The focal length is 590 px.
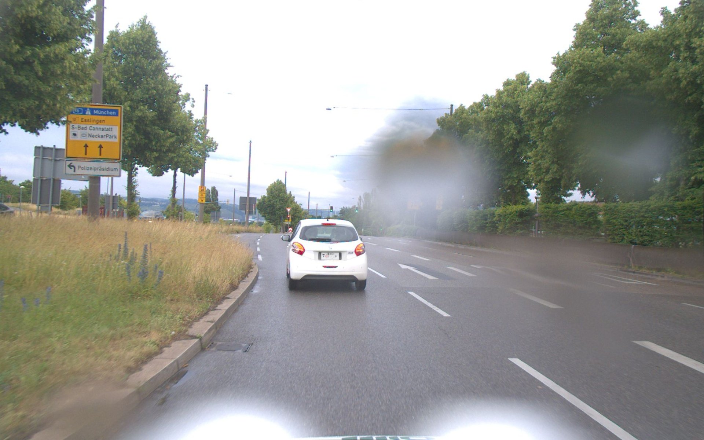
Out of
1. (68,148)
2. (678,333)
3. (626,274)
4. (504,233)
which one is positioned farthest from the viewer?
(504,233)

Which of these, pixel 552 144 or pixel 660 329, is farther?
pixel 552 144

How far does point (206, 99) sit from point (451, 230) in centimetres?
2339

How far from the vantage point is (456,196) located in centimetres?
5459

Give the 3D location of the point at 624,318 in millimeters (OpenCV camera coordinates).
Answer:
(4393, 1603, 9744)

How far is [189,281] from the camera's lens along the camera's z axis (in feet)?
33.1

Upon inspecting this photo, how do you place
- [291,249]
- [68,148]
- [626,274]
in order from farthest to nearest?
[626,274] → [68,148] → [291,249]

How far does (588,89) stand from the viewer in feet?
90.6

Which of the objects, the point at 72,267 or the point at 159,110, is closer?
the point at 72,267

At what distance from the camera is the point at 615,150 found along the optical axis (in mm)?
26747

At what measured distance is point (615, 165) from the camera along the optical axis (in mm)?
26804

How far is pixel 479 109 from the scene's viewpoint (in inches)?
1615

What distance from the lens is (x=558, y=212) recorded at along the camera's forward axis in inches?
1147

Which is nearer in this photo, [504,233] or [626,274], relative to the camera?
[626,274]

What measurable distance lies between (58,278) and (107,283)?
3.05 ft

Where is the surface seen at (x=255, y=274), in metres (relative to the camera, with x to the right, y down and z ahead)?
(-2.57, 1.37, 14.80)

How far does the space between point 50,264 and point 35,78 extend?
5318mm

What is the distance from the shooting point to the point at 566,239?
92.1 feet

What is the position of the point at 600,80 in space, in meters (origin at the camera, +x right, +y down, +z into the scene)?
(11.55, -6.14, 28.12)

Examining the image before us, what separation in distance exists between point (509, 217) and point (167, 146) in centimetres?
1926

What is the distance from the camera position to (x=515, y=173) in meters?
38.8

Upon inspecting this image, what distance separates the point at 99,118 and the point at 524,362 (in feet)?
58.5

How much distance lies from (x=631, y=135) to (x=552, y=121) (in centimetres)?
616
